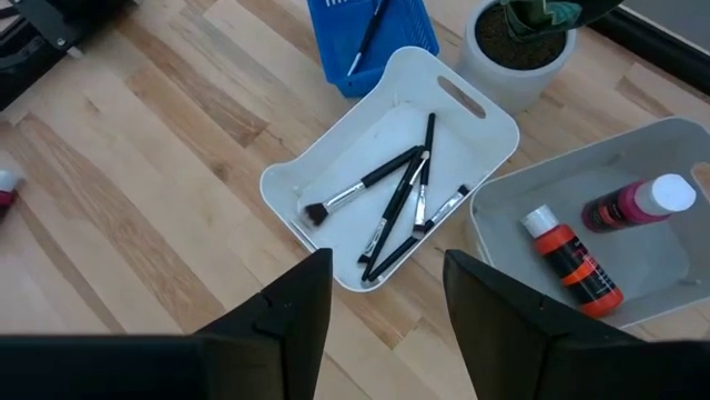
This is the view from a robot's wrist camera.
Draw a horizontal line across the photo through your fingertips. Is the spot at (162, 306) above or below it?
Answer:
Below
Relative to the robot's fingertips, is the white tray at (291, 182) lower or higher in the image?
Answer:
Higher
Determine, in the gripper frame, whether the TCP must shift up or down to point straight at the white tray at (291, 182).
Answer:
Down
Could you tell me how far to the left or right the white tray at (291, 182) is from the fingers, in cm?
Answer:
Left: 7.3 centimetres
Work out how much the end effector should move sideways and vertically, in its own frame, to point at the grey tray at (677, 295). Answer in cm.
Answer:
Right: 25.7 centimetres and down: 12.1 centimetres
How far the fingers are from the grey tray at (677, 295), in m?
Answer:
0.324 metres
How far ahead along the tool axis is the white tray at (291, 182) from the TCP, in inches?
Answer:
9.4 inches
